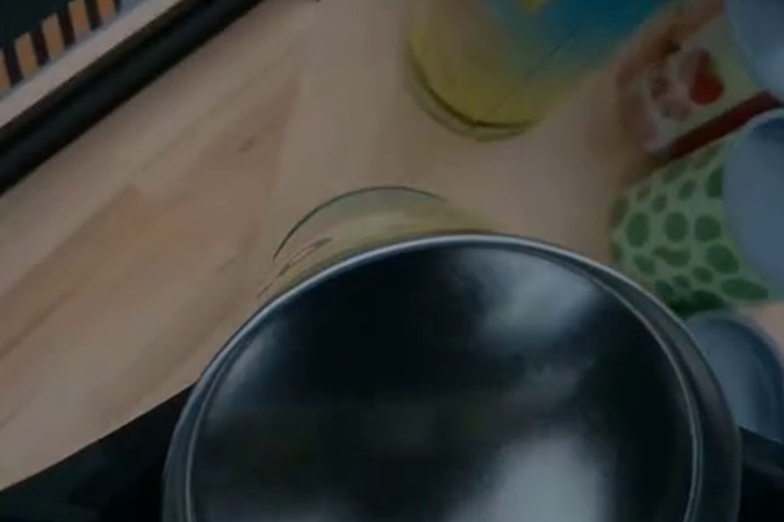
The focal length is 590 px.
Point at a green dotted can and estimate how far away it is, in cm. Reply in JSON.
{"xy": [748, 226], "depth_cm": 18.8}
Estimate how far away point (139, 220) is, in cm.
33.2
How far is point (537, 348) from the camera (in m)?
0.067
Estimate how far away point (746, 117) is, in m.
0.206
